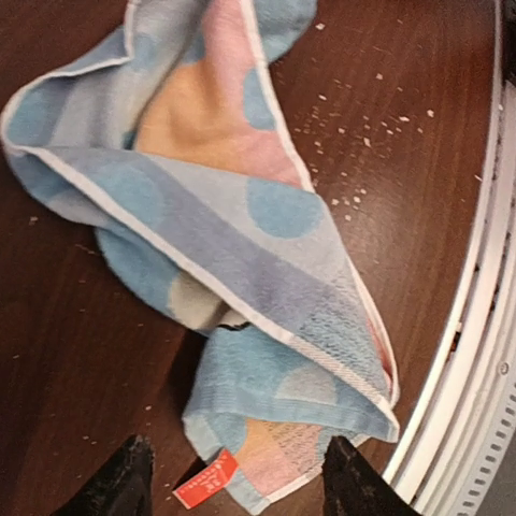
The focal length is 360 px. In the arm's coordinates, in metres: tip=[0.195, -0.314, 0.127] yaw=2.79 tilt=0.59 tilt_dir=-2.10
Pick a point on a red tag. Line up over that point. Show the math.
Red tag: pixel (215, 477)
Going straight down, the gripper lands at: (217, 400)
Offset right in the picture ≈ 0.000 m
Offset up in the picture ≈ -0.056 m
Picture right, in the arm's axes = (cos(yaw), sin(yaw)) = (cos(2.79), sin(2.79)) = (-0.939, 0.344)
Picture up, in the arm's axes = (-sin(yaw), cos(yaw)) = (-0.344, -0.939)
Move = offset right × picture right + offset up × picture up = 0.000 × (-0.939, 0.344) + (-0.056) × (-0.344, -0.939) = (0.019, 0.053) m
Goal = tip + move = (0.195, -0.314) + (0.019, 0.053) = (0.214, -0.261) m
Distance to move = √(0.019² + 0.053²) = 0.056 m
Lined up before the move (within 0.02 m)? 0.056 ≥ 0.02, so no
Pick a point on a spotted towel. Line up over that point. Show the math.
Spotted towel: pixel (155, 142)
Going straight down, the gripper lands at: (217, 400)
Offset right in the picture ≈ -0.038 m
Offset up in the picture ≈ 0.144 m
Picture right, in the arm's axes = (cos(yaw), sin(yaw)) = (cos(2.79), sin(2.79)) = (-0.939, 0.344)
Picture up, in the arm's axes = (-sin(yaw), cos(yaw)) = (-0.344, -0.939)
Move = offset right × picture right + offset up × picture up = -0.038 × (-0.939, 0.344) + 0.144 × (-0.344, -0.939) = (-0.014, -0.148) m
Goal = tip + move = (0.195, -0.314) + (-0.014, -0.148) = (0.181, -0.462) m
Distance to move = √((-0.014)² + (-0.148)²) = 0.149 m
Lined up before the move (within 0.02 m)? 0.149 ≥ 0.02, so no
